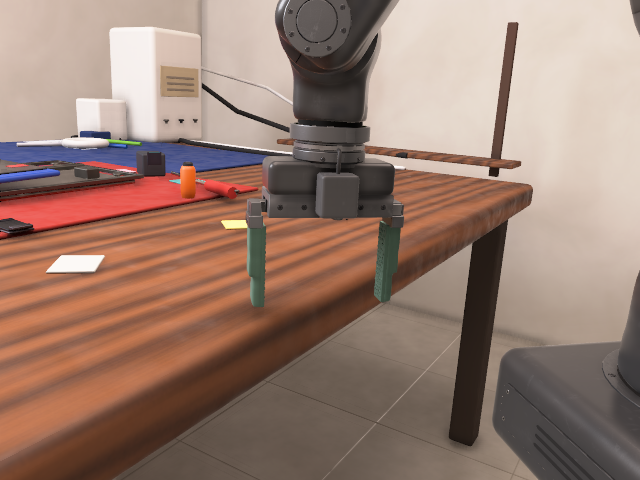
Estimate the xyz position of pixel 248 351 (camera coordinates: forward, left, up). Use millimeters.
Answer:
(466, 60, -94)

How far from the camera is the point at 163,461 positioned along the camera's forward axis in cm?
143.3

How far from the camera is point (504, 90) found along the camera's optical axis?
5.788ft

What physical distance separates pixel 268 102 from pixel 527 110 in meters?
1.23

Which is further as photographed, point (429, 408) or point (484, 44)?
point (484, 44)

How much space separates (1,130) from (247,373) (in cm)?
205.3

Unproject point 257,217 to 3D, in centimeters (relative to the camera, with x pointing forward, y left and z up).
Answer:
(47.6, 5.4, 1.9)

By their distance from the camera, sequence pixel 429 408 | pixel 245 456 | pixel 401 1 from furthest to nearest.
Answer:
pixel 401 1 > pixel 429 408 > pixel 245 456

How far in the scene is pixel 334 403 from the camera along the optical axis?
174.2 centimetres

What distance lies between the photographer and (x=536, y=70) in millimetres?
2070

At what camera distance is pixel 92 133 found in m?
1.81

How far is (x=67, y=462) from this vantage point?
0.33 metres

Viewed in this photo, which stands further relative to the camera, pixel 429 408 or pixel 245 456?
pixel 429 408

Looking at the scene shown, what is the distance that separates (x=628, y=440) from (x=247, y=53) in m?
2.66

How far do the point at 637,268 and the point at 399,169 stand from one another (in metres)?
1.11

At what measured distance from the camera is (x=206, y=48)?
2.87m

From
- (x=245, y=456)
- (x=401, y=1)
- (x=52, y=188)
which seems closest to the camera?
(x=52, y=188)

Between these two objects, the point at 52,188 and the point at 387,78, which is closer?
the point at 52,188

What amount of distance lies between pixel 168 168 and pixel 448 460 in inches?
41.58

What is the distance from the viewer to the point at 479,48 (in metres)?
2.16

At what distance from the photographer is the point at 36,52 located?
215.5 centimetres

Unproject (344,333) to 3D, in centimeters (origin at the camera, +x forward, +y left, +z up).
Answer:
(225.6, -10.0, -38.0)

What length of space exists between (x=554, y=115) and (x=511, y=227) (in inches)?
17.97
